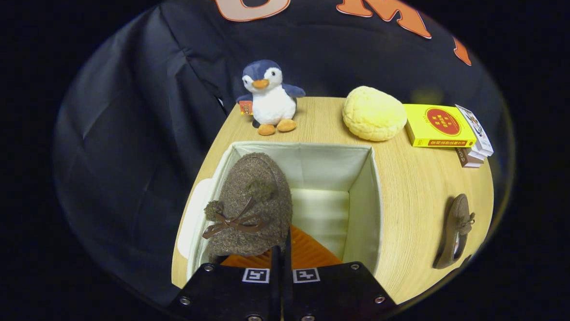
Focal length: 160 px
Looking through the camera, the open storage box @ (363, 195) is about 20.0 cm away.
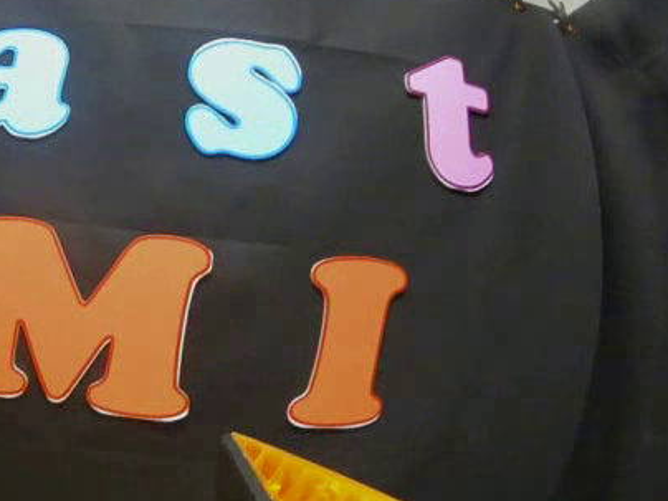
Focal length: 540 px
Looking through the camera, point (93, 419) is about 75.2 cm away.
